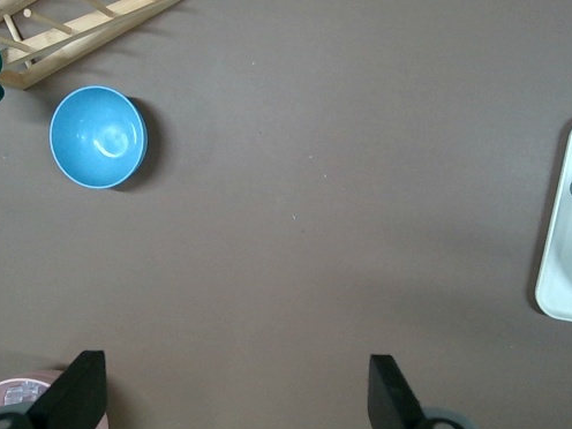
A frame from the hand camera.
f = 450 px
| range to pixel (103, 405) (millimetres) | 147 |
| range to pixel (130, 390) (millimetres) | 677 |
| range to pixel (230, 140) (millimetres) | 621 |
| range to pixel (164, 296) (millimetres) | 655 |
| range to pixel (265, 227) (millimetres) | 630 |
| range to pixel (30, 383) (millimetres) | 636 |
